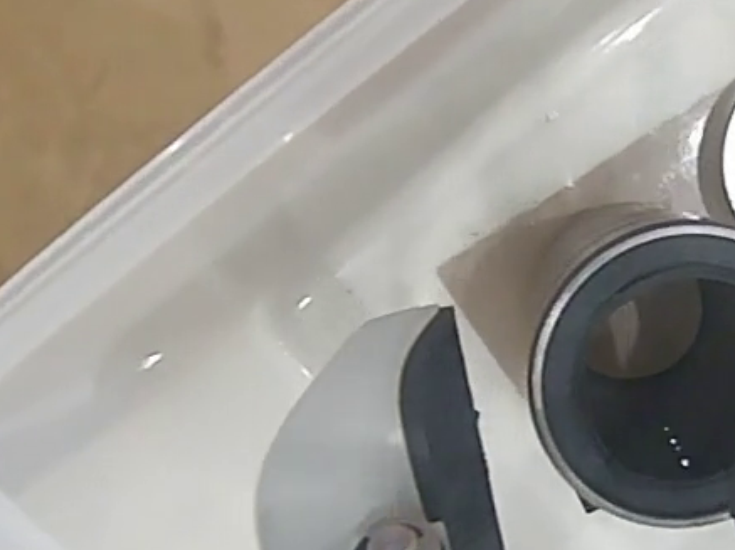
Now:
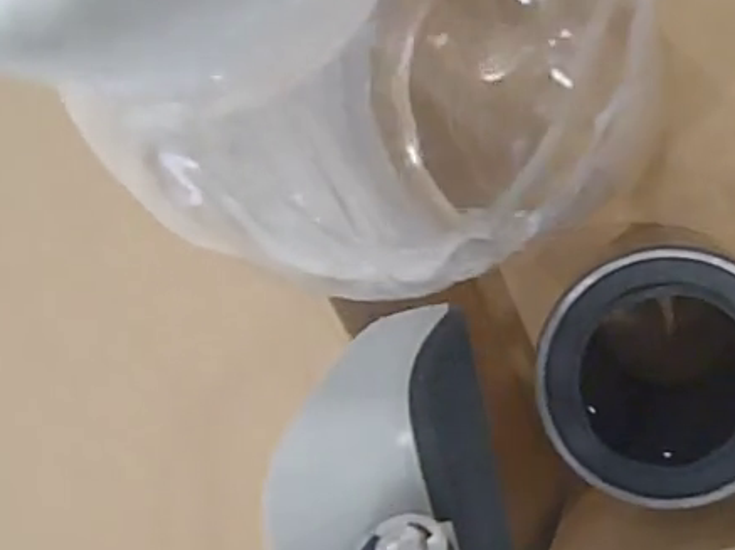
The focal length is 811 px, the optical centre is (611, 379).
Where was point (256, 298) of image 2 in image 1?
out of view
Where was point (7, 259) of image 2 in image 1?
out of view
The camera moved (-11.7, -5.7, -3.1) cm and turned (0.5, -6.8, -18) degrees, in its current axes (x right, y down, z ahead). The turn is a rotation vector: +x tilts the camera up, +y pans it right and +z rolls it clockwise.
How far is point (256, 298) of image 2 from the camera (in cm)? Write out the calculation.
Same point in image 1: out of view, so can't triangulate
Depth by eye: about 16.2 cm
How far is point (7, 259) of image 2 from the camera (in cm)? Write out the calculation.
Same point in image 1: out of view, so can't triangulate
Depth by eye: about 18.3 cm
